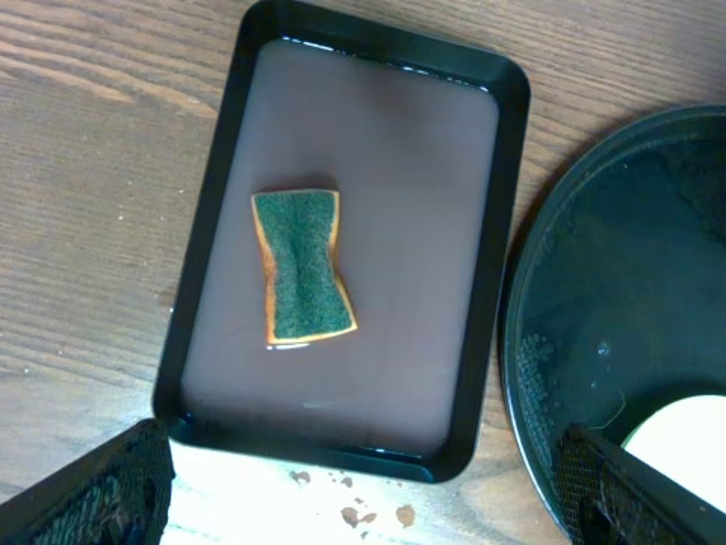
Prompt: Let me know the depth of the rectangular dark-brown tray @ (221, 197). (Unit: inches) Format: JSON
Response: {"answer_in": 12.5}

Prompt: If I'm looking through this camera, how far away is the black tray @ (632, 258) (inches)? Format: JSON
Response: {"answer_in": 13.8}

Prompt: Tell me how far into the scene the green sponge @ (304, 267) sits, measured from the camera. (Unit: inches) Format: JSON
Response: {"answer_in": 11.8}

Prompt: I want to know how far the point at (147, 126) is from the camera. (Unit: inches) Format: JSON
Response: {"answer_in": 12.6}

